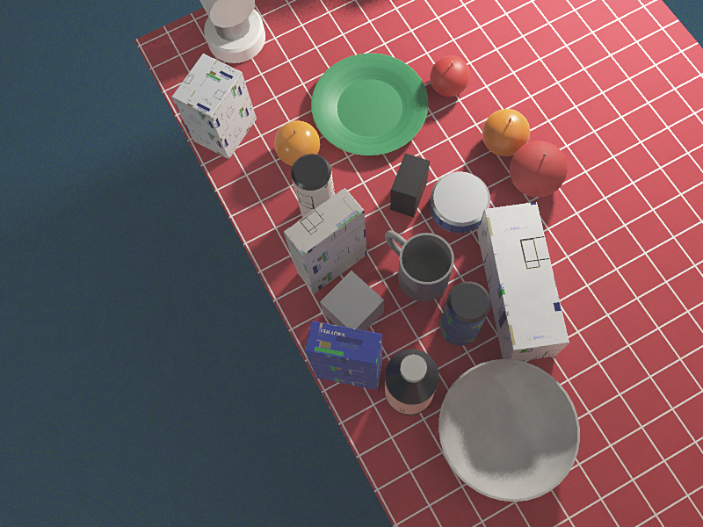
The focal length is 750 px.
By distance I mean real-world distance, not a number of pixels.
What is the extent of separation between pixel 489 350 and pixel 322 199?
30.7cm

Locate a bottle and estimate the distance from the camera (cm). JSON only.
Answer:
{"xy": [410, 381], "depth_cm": 85.5}

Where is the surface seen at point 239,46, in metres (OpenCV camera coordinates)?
(-0.174, -0.336, 1.158)

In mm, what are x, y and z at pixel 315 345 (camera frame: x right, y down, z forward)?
(-42, 94, 855)

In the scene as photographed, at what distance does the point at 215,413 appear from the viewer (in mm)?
1843

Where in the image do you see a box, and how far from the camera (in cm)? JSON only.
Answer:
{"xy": [521, 283], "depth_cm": 96.7}

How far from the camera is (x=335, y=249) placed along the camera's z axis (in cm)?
96.4

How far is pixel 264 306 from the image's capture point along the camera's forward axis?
1.93m

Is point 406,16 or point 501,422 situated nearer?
point 501,422

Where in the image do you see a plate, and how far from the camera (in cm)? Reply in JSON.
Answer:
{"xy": [369, 104], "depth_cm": 115.1}

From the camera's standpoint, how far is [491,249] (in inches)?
38.96

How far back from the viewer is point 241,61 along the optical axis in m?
1.18

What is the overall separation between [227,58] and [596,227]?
0.62 meters

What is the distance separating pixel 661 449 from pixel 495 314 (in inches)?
10.80

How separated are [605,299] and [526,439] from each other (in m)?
0.23

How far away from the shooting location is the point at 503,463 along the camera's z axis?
3.182 ft

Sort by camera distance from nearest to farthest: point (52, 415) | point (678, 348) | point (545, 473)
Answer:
point (545, 473) → point (678, 348) → point (52, 415)

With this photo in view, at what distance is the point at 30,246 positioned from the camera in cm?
200.9

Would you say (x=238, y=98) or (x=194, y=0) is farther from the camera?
(x=194, y=0)

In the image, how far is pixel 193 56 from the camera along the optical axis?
119.7 centimetres
